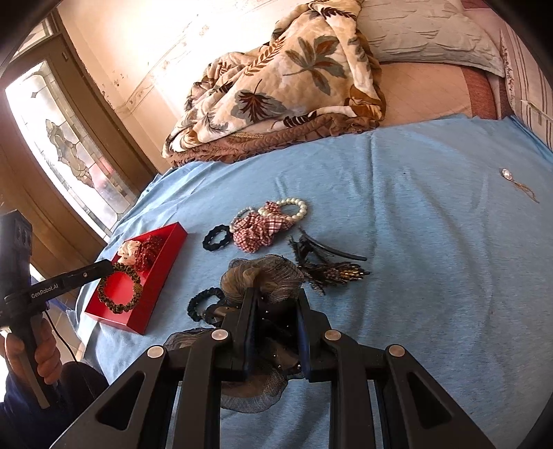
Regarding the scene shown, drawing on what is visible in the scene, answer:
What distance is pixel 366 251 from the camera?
217 millimetres

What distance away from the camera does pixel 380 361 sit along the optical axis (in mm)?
62

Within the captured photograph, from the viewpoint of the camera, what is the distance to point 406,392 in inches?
1.66

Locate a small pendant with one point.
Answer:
(506,172)

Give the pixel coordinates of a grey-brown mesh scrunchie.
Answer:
(262, 276)

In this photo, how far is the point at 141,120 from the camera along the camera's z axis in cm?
103.1

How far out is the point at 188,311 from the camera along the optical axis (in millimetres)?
261

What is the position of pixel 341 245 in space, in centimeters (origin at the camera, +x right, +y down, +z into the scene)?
(8.0, 0.9, 23.9)

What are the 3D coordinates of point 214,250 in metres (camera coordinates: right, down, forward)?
(-0.096, 0.022, 0.338)

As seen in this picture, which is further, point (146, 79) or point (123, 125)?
point (123, 125)

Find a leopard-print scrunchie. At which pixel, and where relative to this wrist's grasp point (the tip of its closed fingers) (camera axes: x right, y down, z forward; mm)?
[137,286], offset (-160, 21, 77)

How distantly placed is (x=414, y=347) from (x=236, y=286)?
152 millimetres

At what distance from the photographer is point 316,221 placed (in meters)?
0.283

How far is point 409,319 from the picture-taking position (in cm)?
14.8

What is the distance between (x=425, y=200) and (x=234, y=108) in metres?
0.477

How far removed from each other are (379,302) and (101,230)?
1339 mm

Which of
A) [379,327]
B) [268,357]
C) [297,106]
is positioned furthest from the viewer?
[297,106]

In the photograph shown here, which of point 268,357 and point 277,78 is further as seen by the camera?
point 277,78

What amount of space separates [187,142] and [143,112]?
31.18 inches

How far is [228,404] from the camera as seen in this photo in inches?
3.12

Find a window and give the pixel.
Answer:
[62, 145]
